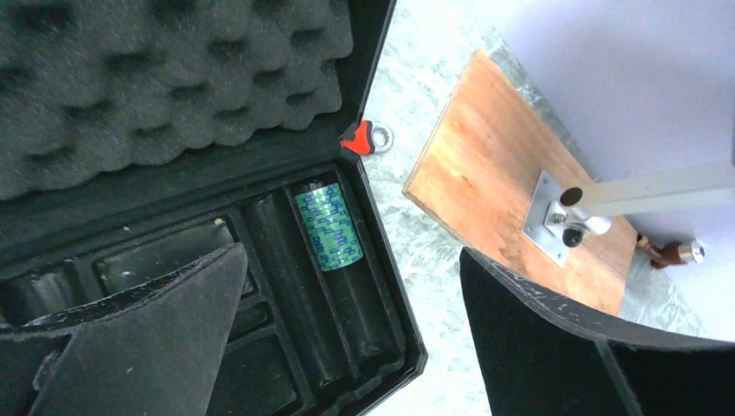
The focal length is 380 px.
Operator: Can you tell how far the surface at x=549, y=393 is from the camera? (Unit: centimeters)
Robot: 7.7 centimeters
Operator: distance the surface at x=132, y=74 and the surface at x=715, y=264
(Unit: centimeters)
Robot: 85.9 centimeters
Operator: Is it more than 70 centimeters from the camera to the surface at x=452, y=174? Answer yes or no.
Robot: no
Operator: Find the distance between the surface at x=132, y=74 and the camera. (Unit: centimeters)
Robot: 19.2 centimeters
Operator: Give me the range from the camera to the surface at x=24, y=288. (Unit: centimeters)
Robot: 23.4 centimeters
Operator: At what distance from the camera does the surface at x=344, y=17 appear? (Unit: centimeters)
Robot: 24.1 centimeters
